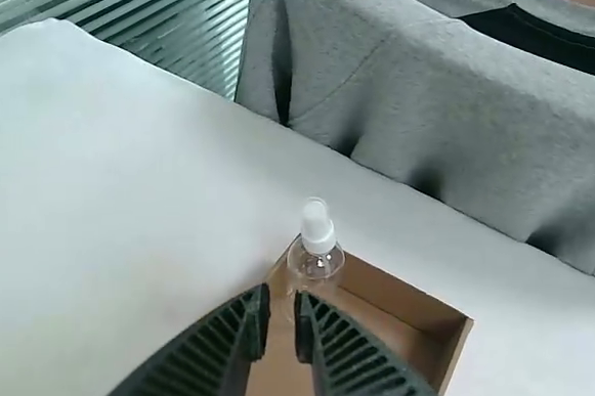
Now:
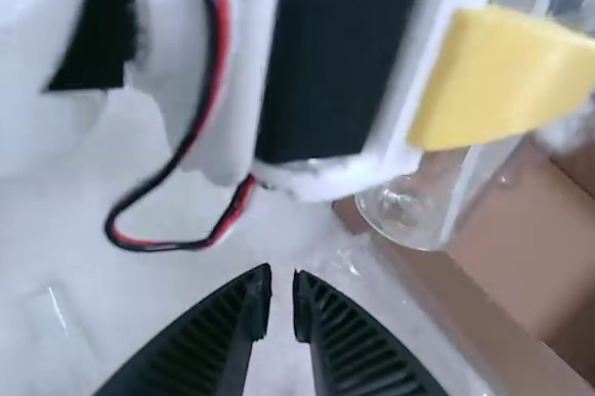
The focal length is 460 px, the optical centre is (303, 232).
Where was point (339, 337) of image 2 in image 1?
on the gripper
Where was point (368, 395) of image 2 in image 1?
on the gripper
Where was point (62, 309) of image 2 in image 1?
out of view
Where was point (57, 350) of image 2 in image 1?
out of view
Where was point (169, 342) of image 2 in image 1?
on the gripper
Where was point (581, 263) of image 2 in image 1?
[386, 336]
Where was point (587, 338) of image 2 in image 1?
out of view
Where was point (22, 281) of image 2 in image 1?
out of view
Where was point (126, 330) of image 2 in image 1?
out of view
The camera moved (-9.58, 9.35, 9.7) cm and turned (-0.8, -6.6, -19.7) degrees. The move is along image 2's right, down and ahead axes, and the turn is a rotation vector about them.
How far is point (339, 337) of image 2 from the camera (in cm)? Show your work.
Match in image 1: it moves with the camera, so can't triangulate
Estimated depth: about 10.8 cm
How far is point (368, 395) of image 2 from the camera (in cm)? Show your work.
Match in image 1: it moves with the camera, so can't triangulate
Estimated depth: about 8.9 cm
